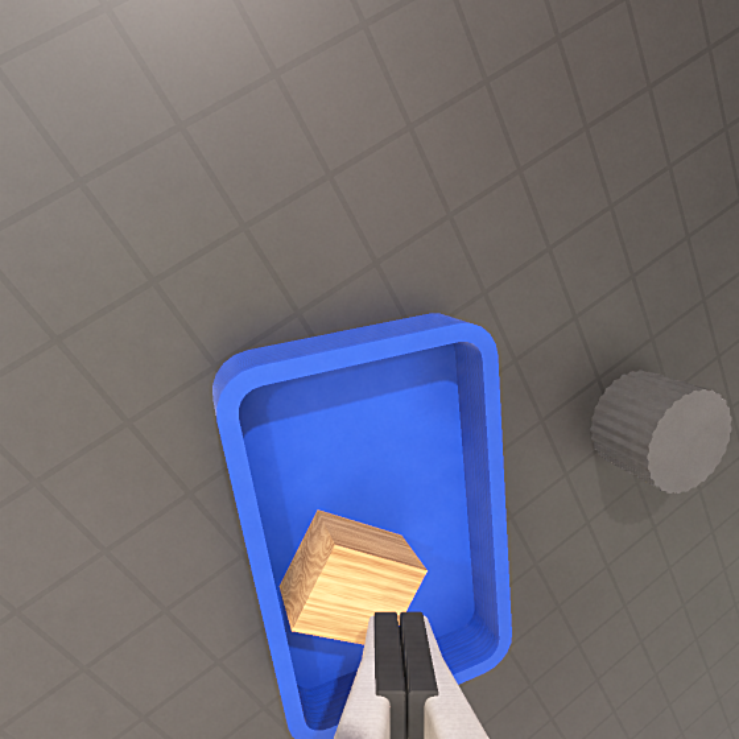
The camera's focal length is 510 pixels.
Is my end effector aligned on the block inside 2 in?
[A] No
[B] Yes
B
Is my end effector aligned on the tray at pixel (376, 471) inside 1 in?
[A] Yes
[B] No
B
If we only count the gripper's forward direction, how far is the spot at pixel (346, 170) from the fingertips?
0.8 in.
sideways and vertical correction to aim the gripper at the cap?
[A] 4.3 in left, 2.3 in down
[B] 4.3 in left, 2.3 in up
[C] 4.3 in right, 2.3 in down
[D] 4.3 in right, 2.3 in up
D
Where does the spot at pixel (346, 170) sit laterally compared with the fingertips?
0.7 in left.
